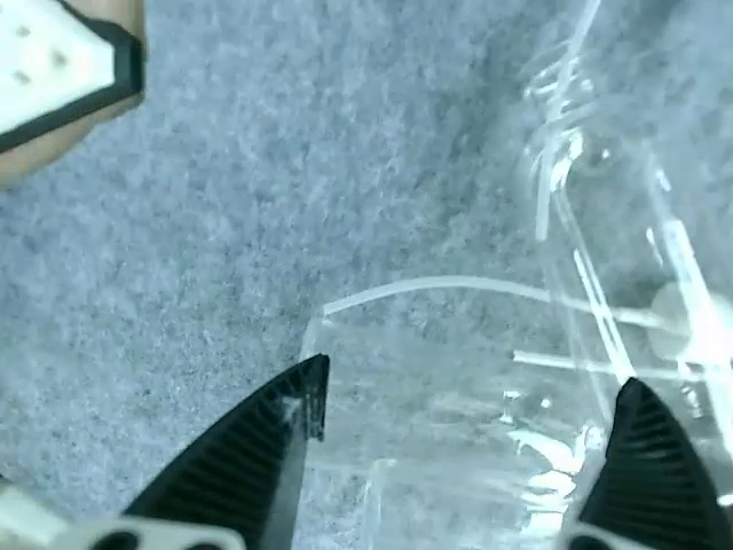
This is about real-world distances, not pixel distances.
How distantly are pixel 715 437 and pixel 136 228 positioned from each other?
209 mm

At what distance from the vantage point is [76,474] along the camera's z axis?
0.188m

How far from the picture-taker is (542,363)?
0.174 metres

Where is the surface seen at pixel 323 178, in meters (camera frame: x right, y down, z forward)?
(-0.016, -0.029, 0.151)

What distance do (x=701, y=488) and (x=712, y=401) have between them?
118mm

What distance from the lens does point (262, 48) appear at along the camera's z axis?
0.455ft

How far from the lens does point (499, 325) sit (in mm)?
169

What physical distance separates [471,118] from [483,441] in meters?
0.112

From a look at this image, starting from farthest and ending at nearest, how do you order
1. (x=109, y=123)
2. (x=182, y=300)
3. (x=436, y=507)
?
(x=436, y=507) > (x=182, y=300) > (x=109, y=123)

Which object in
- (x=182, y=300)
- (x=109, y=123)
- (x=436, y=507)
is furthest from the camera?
(x=436, y=507)

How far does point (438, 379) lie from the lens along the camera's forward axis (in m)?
0.176

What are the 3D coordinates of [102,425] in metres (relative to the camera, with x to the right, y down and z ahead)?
(-0.096, 0.052, 0.180)

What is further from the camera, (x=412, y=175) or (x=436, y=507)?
(x=436, y=507)

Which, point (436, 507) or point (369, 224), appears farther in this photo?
point (436, 507)

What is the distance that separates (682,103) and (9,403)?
9.17 inches

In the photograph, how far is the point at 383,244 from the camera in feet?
0.519

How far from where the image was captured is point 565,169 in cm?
15.1

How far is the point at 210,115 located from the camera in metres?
0.144

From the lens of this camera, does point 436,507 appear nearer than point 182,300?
No

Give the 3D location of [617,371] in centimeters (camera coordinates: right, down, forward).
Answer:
(8.1, 3.3, 17.5)

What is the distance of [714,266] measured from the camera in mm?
163

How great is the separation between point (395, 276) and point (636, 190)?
0.076 metres
